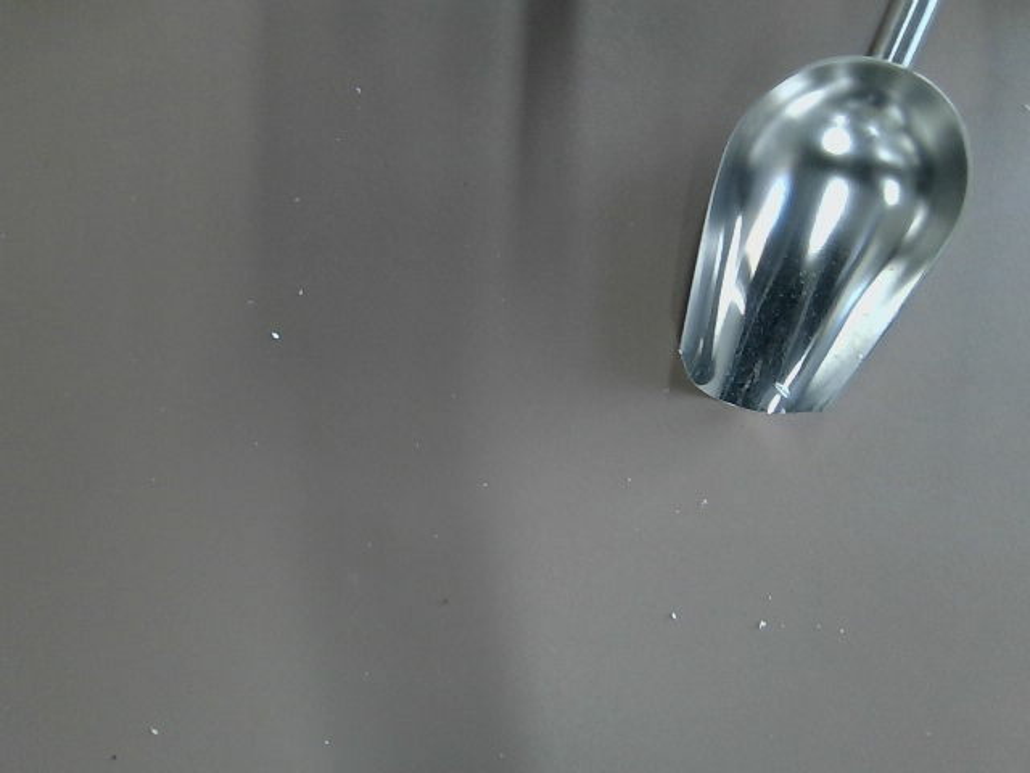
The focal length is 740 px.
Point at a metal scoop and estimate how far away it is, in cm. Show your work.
Location: (839, 194)
Edges: (719, 168), (946, 235)
Size in pixels = sqrt((946 - 719)**2 + (235 - 168)**2) = 237 px
Actual size ~ 9.8 cm
Distance from the camera = focal length * actual size / size in pixels = 740 * 9.8 / 237 = 30.6 cm
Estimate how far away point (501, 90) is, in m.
0.338
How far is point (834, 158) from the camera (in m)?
0.303
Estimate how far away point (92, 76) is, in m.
0.344
